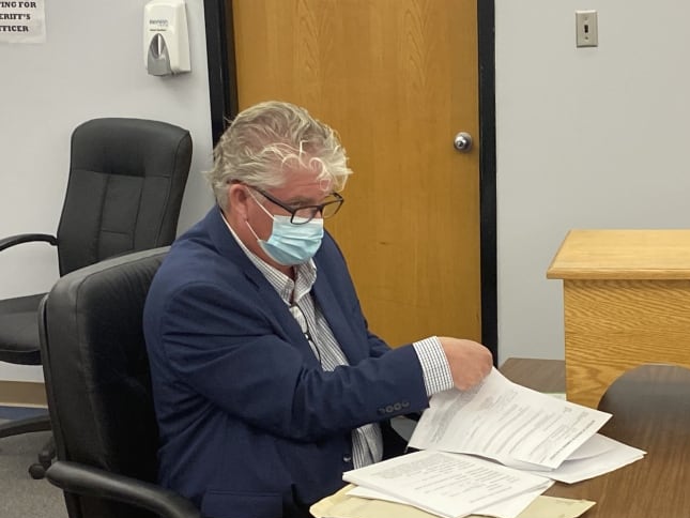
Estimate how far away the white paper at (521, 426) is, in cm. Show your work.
Opposite edges: (429, 402), (598, 432)
Real size ≈ 24.4 cm
Apparent size = √((598 - 429)² + (432 - 402)²) = 172 px
Focal length ≈ 1090 px
Depth = focal length · real size / apparent size = 1090 · 24.4 / 172 = 154.6 cm
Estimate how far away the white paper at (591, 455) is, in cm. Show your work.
Opposite edges: (536, 473), (645, 453)
Real size ≈ 14.9 cm
Apparent size = √((645 - 536)² + (473 - 453)²) = 111 px
Depth = focal length · real size / apparent size = 1090 · 14.9 / 111 = 146.3 cm
